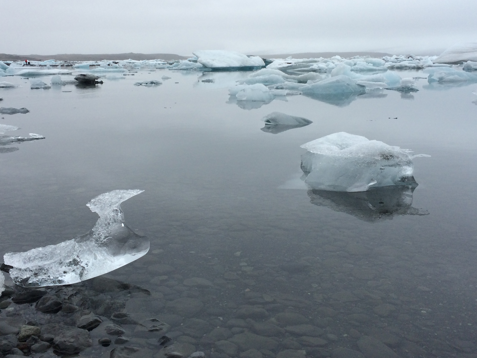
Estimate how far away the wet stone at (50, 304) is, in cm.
177.5
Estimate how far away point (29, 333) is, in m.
1.60
